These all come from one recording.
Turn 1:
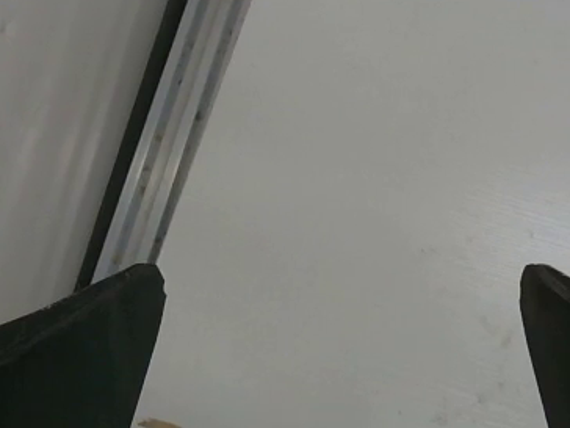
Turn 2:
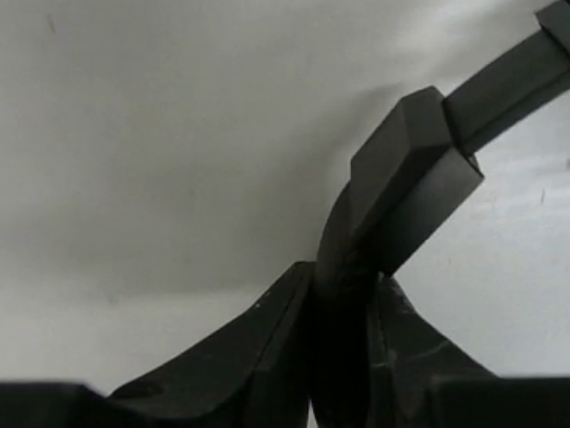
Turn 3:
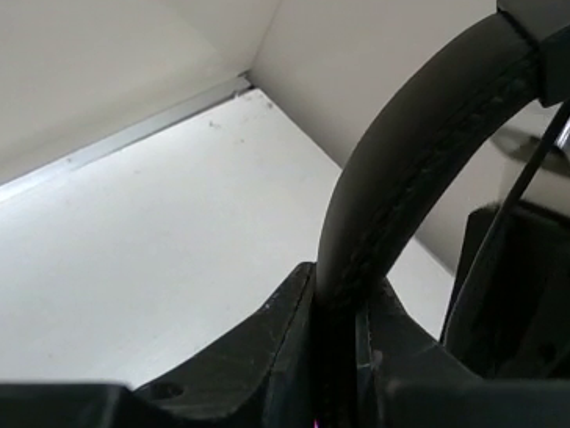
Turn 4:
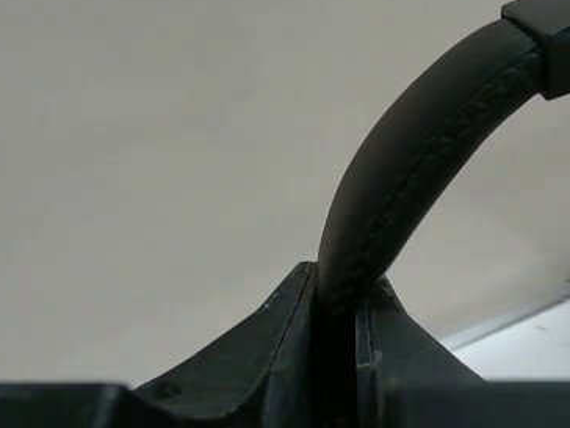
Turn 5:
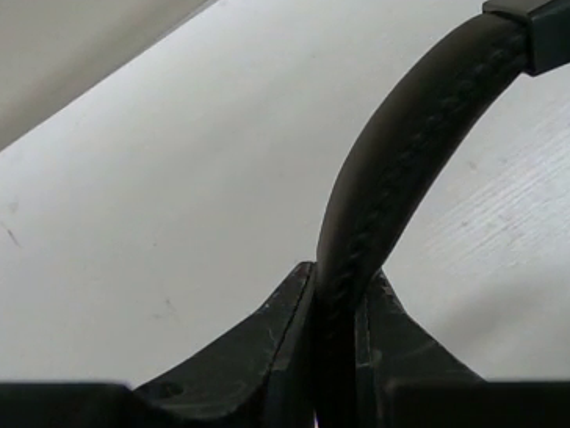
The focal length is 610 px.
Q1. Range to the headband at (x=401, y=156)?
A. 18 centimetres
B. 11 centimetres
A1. B.

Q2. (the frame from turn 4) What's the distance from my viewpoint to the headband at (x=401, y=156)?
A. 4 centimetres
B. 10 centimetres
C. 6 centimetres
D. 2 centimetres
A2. B.

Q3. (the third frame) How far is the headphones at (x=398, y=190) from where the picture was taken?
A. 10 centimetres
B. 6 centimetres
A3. A.

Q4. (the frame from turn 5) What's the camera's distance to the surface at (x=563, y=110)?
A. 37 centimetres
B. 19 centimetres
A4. A.

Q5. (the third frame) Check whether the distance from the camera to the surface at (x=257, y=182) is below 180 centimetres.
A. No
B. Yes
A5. B.

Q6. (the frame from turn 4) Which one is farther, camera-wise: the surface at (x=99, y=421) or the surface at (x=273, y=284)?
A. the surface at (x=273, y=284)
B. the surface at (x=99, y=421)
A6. A.

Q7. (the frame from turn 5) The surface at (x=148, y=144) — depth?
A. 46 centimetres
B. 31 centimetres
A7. A.

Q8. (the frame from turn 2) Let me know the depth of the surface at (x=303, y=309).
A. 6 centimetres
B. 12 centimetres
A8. B.

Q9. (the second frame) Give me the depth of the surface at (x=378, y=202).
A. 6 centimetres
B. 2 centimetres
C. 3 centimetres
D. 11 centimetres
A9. D.

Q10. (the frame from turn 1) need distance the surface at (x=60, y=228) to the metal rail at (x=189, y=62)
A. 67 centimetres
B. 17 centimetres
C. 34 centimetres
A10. B.

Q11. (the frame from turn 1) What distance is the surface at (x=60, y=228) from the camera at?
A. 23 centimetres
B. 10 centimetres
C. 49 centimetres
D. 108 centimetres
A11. C.

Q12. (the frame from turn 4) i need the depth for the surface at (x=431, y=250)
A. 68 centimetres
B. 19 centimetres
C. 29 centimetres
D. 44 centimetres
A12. A.

